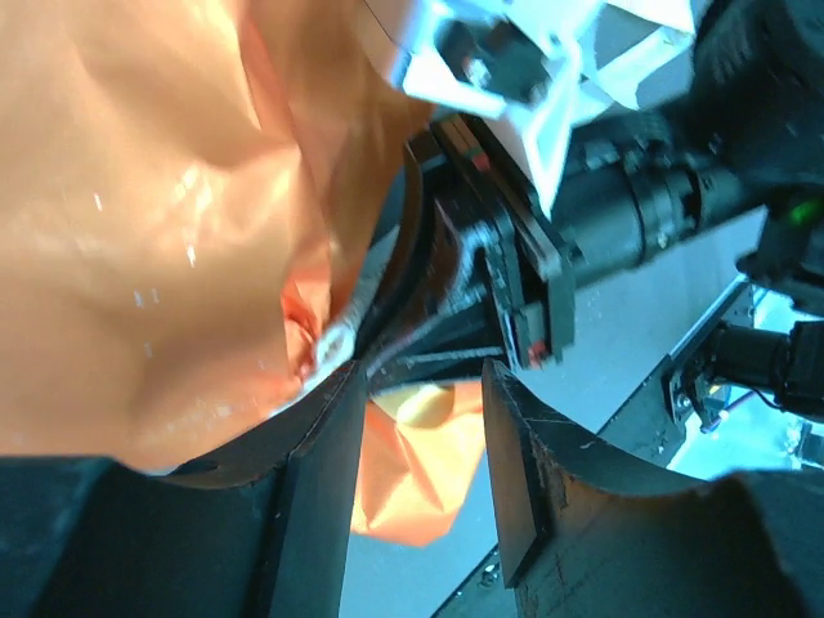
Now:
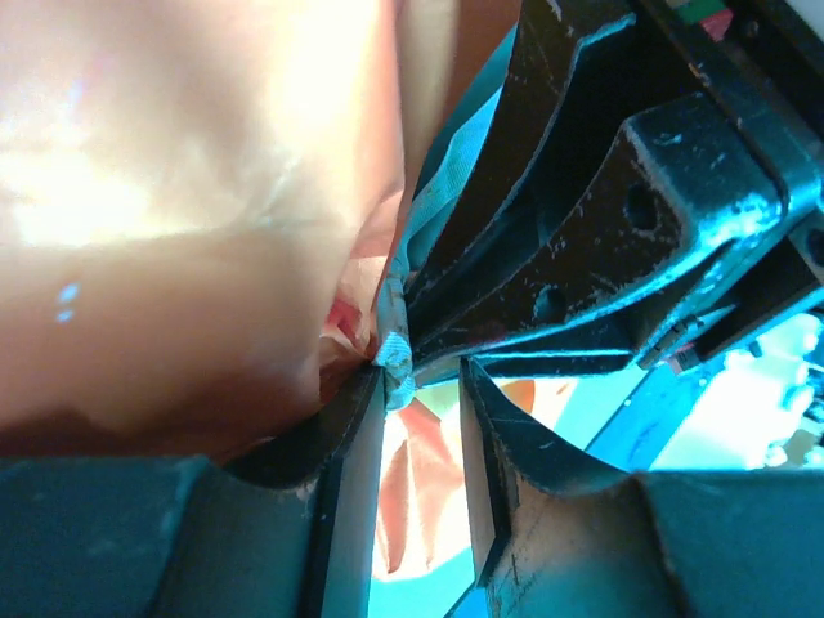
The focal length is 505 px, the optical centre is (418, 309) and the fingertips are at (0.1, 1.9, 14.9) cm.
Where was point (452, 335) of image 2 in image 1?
[387, 339]
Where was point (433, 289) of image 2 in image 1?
[379, 312]
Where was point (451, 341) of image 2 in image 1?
[386, 344]
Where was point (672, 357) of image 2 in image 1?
[536, 355]
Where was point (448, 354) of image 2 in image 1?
[385, 353]
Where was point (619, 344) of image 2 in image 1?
[494, 342]
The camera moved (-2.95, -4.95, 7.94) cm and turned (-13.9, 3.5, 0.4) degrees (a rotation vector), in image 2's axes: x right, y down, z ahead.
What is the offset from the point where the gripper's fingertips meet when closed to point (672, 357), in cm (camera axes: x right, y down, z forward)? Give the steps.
In image 1: (536, 355)
Lens distortion: small
With the camera's turn undone = (536, 355) rotated by (13.9, -3.5, -0.4) degrees = (504, 231)
Shift in x = 504 - 672 = -168 px
Pixels from centre = 504 - 418 = 86 px
Depth = (focal length * move right - pixels from centre * move ahead) / shift = (505 * (-2.95) - 86 * 7.94) / (-168) = (-1489.75 - 682.84) / (-168) = -2172.59 / (-168) = 12.9 cm
Right of the camera = (x - centre x) * depth / focal length = (672 - 418) * 12.9 / 505 = 6.5 cm
Down from the camera = (y - centre y) * depth / focal length = (357 - 309) * 12.9 / 505 = 1.2 cm
Offset = (right, down, depth) - fingertips = (6.5, 1.2, 12.9) - (0.1, 1.9, 14.9) = (6.4, -0.7, -2.0) cm
Would closing now pinch that exact spot? no
